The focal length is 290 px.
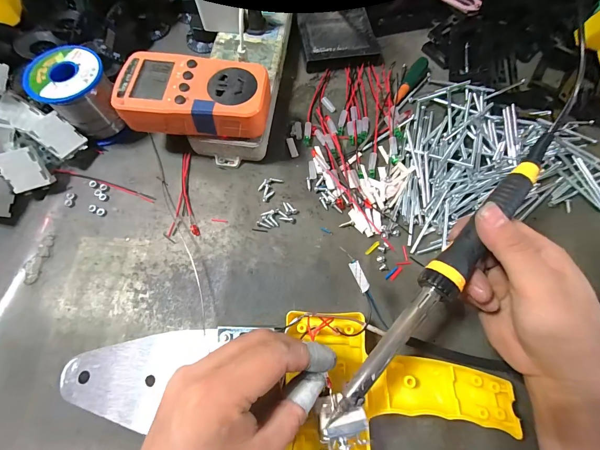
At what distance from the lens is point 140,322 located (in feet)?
0.79

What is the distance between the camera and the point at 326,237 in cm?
27.1

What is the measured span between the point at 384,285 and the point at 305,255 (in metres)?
0.07

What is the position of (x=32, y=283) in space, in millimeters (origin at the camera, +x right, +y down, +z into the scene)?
(-227, 50, 248)

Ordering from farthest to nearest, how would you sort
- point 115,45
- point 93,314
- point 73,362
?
1. point 115,45
2. point 93,314
3. point 73,362

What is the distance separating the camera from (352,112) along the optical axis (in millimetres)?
322

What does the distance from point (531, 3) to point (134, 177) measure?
0.51 m

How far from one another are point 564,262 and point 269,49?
12.55 inches

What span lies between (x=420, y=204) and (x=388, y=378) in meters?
0.16

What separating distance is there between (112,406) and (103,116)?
0.26 meters

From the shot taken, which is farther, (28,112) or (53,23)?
(53,23)

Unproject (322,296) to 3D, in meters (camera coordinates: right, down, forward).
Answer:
(0.019, 0.062, 0.252)

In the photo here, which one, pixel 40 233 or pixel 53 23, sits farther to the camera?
pixel 53 23

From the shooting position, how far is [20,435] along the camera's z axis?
21.0 centimetres

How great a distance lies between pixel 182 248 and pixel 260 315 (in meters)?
0.10

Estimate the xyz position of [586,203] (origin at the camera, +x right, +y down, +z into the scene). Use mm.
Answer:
(282, -21, 288)

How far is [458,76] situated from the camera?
0.34m

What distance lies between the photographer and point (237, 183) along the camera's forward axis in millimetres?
289

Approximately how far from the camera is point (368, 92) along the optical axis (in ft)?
1.10

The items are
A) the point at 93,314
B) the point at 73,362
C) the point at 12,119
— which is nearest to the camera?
the point at 73,362

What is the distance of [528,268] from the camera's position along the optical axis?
0.554 ft

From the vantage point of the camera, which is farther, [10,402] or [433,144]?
[433,144]

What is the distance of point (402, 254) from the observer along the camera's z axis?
0.875 ft
